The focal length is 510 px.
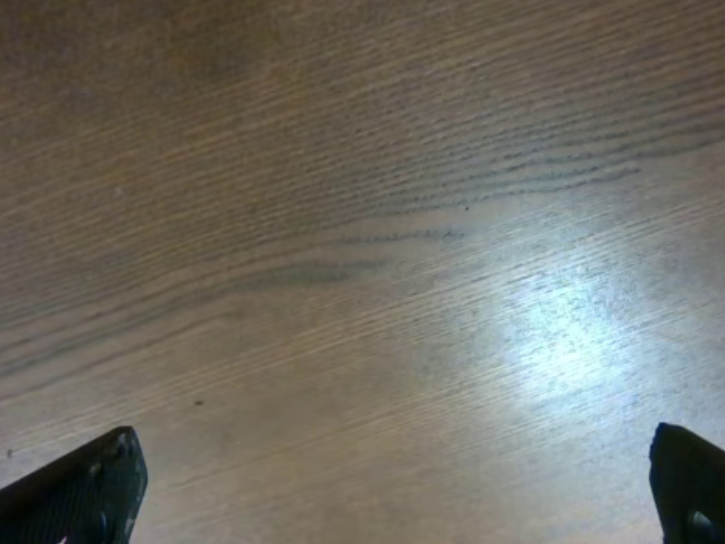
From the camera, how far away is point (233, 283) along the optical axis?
20.4cm

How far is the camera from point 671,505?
7.8cm

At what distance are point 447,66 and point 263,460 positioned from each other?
19.1cm

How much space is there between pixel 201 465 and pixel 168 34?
0.18m

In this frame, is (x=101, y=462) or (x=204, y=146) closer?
(x=101, y=462)

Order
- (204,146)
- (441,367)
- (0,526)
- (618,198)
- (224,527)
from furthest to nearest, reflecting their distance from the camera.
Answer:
(224,527) → (441,367) → (618,198) → (204,146) → (0,526)

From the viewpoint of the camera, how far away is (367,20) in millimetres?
171

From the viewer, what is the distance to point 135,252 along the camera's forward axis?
0.639 feet

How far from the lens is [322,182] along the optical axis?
0.19 metres

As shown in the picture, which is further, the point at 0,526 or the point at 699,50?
the point at 699,50

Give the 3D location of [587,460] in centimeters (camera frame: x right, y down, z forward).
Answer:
(12.1, 10.2, 26.4)

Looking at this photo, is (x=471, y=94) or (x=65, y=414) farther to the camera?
(x=65, y=414)

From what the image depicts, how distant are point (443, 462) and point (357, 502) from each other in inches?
1.92

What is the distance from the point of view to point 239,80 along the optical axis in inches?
6.88

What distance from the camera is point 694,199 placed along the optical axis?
21.0 cm

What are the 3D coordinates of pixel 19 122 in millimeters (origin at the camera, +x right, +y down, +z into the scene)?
(-115, -50, 173)

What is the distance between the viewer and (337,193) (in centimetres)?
19.4

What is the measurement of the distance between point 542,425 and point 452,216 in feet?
0.41

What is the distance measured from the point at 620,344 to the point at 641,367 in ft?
0.07

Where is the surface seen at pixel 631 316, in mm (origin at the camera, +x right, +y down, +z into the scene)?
(126, 21, 230)

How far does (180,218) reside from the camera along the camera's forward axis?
0.628ft

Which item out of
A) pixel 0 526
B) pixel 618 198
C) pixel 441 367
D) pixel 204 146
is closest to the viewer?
pixel 0 526

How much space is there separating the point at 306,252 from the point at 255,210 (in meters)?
0.03
